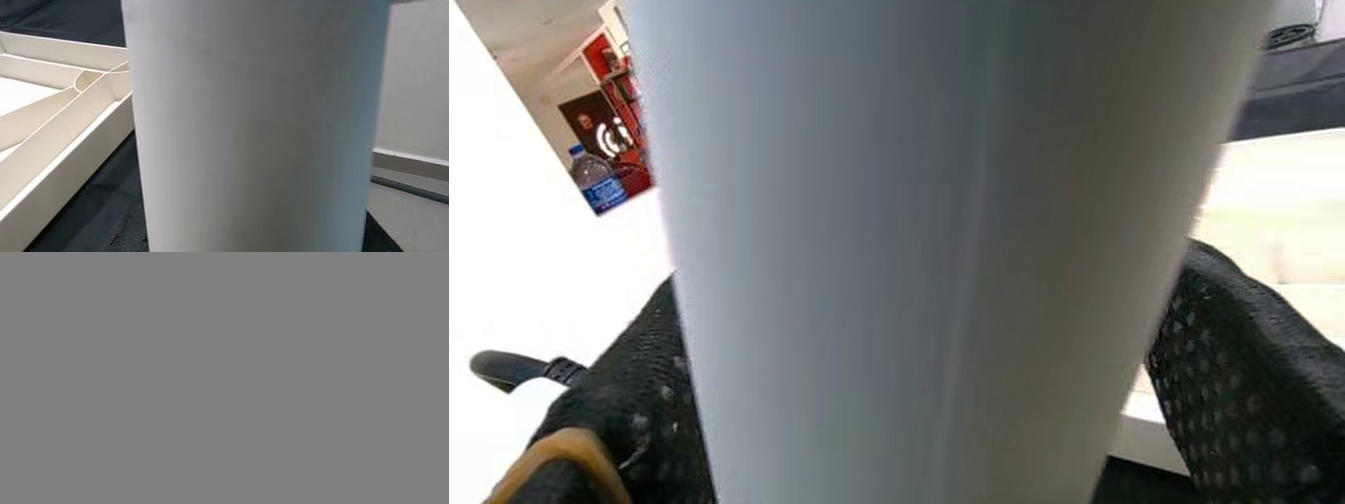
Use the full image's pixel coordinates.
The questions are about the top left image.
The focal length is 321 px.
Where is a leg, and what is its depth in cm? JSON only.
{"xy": [256, 169], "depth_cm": 5.3}
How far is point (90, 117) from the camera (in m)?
0.272
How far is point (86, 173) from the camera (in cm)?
24.4
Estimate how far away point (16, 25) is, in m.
0.487
